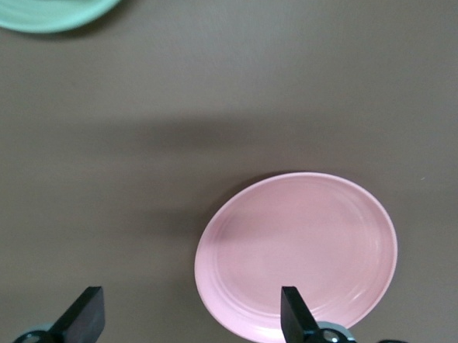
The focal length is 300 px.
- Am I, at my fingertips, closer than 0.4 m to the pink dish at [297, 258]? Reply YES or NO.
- YES
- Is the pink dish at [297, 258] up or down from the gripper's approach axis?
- down
